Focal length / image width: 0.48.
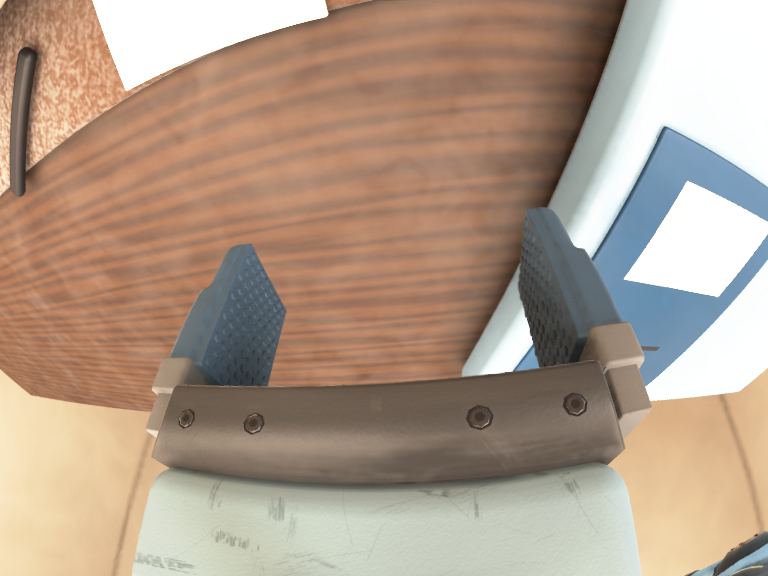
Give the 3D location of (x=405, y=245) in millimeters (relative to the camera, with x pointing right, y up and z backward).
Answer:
(15, 30, -257)

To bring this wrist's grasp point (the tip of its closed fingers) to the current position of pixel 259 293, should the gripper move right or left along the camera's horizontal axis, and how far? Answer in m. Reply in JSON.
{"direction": "left", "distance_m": 0.048}

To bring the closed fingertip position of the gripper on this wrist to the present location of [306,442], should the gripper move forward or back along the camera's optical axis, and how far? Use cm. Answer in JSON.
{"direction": "back", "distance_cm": 6.9}

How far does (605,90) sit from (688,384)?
0.382m

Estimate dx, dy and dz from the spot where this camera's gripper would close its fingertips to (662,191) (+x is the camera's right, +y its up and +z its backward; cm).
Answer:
(14.4, 4.3, -1.8)

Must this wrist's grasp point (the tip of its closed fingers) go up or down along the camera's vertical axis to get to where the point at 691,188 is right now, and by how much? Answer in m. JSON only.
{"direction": "up", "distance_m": 0.046}

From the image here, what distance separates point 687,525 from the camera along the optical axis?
1050 millimetres

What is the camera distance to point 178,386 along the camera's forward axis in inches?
2.97

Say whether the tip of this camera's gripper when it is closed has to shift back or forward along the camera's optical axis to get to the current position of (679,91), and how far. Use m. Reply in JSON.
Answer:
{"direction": "back", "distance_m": 0.019}

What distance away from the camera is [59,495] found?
1.239m

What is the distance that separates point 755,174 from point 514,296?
0.194 metres

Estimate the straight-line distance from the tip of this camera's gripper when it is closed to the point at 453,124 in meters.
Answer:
0.110

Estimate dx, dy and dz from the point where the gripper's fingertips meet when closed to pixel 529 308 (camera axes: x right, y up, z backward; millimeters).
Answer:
(47, -15, 14)

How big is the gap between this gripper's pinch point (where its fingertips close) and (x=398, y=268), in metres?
0.142

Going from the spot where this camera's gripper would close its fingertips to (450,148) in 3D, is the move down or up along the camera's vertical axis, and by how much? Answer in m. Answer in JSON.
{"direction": "up", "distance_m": 0.074}

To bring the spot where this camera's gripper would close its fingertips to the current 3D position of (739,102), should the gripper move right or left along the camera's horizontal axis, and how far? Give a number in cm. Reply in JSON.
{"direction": "right", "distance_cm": 18.0}

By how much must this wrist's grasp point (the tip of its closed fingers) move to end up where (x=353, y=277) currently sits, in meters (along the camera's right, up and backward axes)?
(-0.026, 0.000, -0.150)

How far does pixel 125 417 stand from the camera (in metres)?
1.935

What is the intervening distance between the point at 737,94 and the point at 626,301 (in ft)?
0.503

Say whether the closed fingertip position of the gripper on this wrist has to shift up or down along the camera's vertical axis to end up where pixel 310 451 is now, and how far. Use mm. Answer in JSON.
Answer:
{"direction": "down", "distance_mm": 38}
